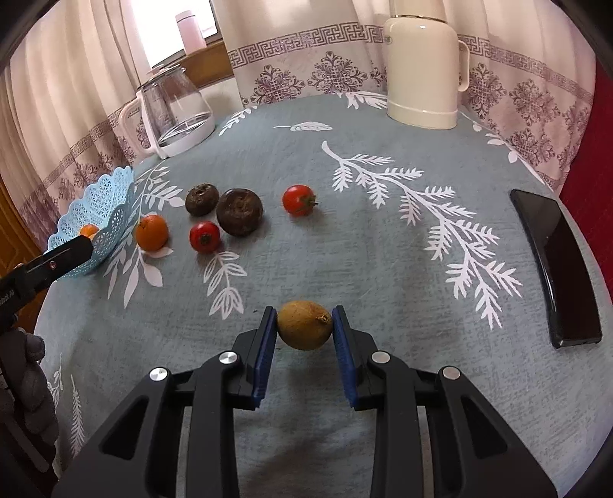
When you look at this picture and think about how far things are from the camera, which would you say is nearer, the surface at column 436, row 228 or the surface at column 436, row 87?
The surface at column 436, row 228
Roughly how far is the surface at column 409, row 289 from the surface at column 227, row 376 in the actual scene, in centimeters?
Around 12.0 cm
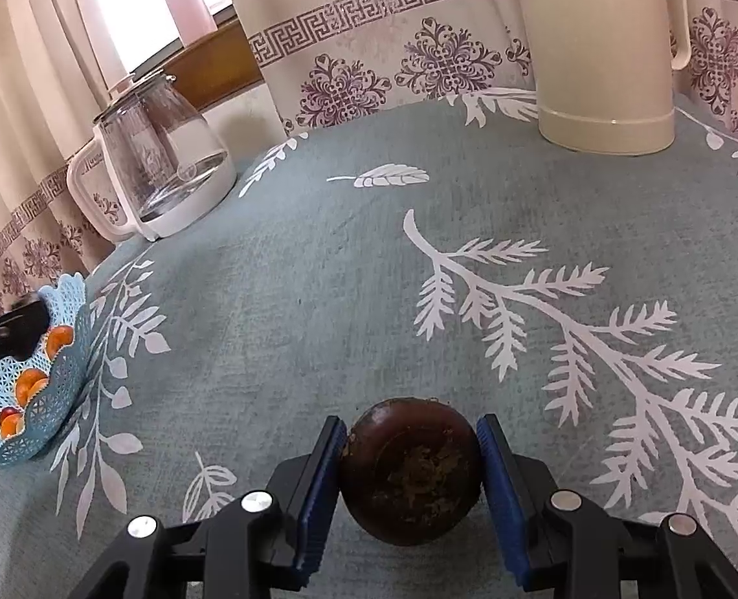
When you look at this picture and think about how far things are from the camera, which would you say is nearer, the surface at column 426, row 187 or the surface at column 127, row 147?
The surface at column 426, row 187
Roughly how far is the surface at column 150, row 233 from the surface at column 606, row 111 in the actual scene, in centimeters?
Around 50.9 cm
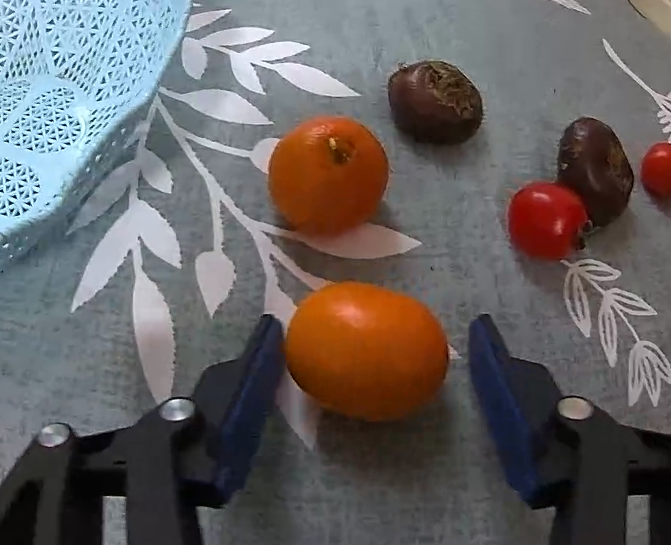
When you look at this picture and think about how far things are from the camera, which would you say is nearer, the surface at column 192, row 419 or the surface at column 478, row 268?
The surface at column 192, row 419
Roughly how far is the surface at column 446, row 197 from the surface at column 41, row 163 in the actual scene, in centimeters?
Around 17.1 cm
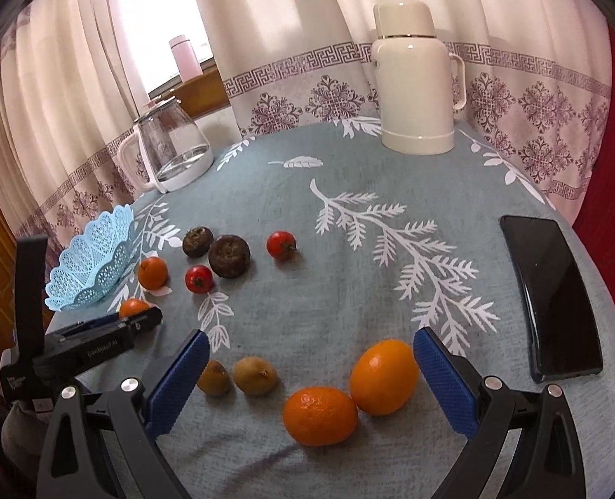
When you look at this picture and think about how far things are from the camera, which would you say is nearer, the surface at column 425, row 437 or the surface at column 404, row 59?
The surface at column 425, row 437
Roughly how far is the surface at column 242, row 213 from the surface at column 240, row 446 in the actual scene, in centimeters?
Around 26.9 cm
